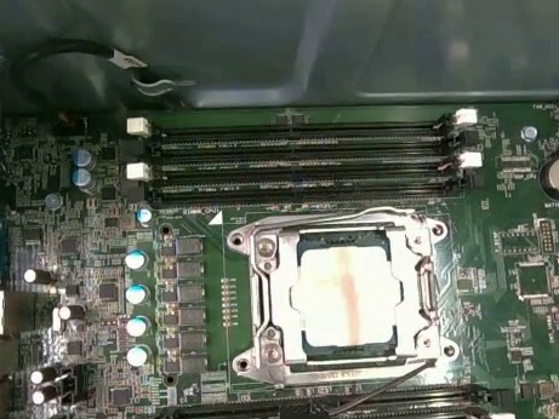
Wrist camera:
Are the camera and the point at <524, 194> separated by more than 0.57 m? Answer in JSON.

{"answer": false}

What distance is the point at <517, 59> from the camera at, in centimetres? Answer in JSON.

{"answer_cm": 20.3}

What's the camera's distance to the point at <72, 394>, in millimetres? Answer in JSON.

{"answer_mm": 192}

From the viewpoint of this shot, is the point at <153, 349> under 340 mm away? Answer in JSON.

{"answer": true}

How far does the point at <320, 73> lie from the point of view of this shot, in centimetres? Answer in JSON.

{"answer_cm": 20.8}

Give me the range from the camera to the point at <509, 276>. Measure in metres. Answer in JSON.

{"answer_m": 0.226}

